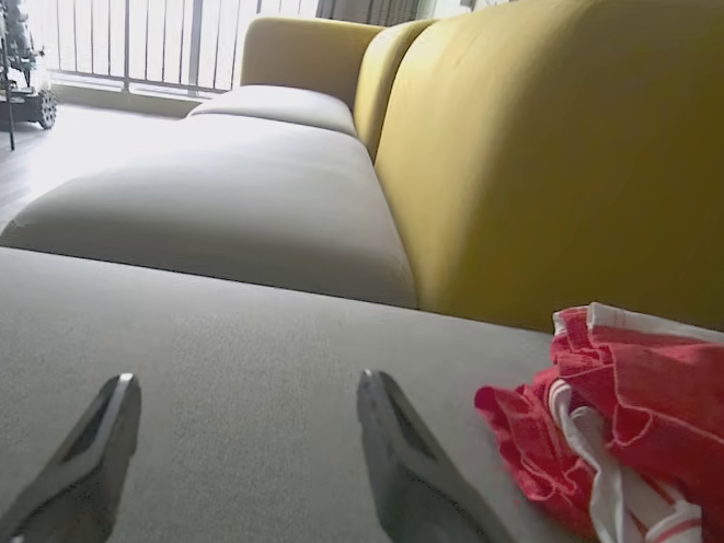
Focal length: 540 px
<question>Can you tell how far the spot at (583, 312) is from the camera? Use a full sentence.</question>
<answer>From the viewpoint of this photo, the spot at (583, 312) is 410 mm away.</answer>
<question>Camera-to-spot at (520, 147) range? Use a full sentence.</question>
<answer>The estimated depth of the spot at (520, 147) from the camera is 587 mm.</answer>
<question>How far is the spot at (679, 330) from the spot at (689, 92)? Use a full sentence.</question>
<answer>Between the spot at (679, 330) and the spot at (689, 92), the distance is 255 mm.</answer>
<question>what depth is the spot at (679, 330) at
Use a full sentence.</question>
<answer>The distance between the lens and the spot at (679, 330) is 395 mm.</answer>
